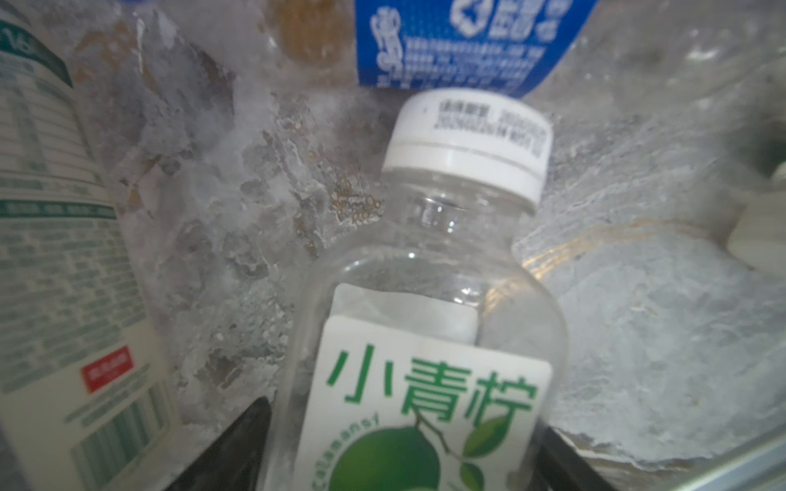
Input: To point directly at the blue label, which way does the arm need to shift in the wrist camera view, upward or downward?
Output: up
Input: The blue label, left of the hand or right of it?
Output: right
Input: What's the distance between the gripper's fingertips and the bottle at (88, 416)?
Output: 3.0in
